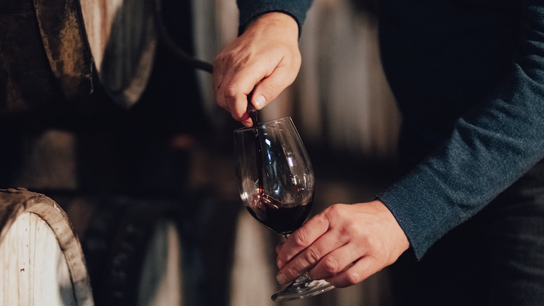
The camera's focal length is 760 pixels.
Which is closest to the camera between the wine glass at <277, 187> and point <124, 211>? the wine glass at <277, 187>
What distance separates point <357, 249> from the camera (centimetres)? 77.5 centimetres
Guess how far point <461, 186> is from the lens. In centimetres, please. 79.8 centimetres
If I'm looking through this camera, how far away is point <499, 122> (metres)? 0.799 metres
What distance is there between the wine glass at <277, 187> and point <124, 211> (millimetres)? 282 millimetres
